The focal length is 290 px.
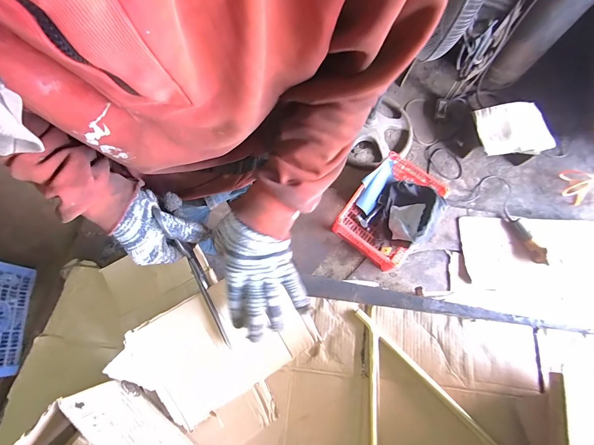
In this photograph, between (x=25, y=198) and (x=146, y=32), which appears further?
(x=25, y=198)

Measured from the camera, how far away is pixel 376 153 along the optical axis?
140.2 centimetres

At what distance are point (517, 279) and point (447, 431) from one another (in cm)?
99.5

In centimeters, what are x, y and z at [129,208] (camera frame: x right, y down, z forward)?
(-20.8, -1.7, 35.8)

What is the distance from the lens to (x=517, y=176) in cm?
132.6

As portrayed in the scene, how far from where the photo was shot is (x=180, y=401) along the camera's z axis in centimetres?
42.2

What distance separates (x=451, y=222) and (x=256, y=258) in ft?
3.796

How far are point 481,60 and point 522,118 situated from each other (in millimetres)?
310

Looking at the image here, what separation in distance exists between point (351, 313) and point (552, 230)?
1142 millimetres

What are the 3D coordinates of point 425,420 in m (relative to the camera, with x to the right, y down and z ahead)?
(0.199, 0.307, 0.444)

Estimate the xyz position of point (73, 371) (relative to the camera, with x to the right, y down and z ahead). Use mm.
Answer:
(-346, 231, 444)

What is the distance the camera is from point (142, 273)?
1.615 ft

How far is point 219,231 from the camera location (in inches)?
16.34

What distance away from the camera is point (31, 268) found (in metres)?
1.145

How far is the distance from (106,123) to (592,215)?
5.586ft

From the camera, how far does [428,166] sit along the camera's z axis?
1.384 meters

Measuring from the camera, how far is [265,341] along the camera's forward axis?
1.512ft

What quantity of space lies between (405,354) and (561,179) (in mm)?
1357

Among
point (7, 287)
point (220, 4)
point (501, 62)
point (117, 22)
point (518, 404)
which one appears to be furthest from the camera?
point (501, 62)

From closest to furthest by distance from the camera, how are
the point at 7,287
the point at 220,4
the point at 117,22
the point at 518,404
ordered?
the point at 117,22 → the point at 220,4 → the point at 518,404 → the point at 7,287

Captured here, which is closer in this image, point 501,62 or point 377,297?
point 377,297

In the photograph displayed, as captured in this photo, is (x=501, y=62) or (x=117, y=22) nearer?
(x=117, y=22)

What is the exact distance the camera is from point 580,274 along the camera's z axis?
3.593 ft
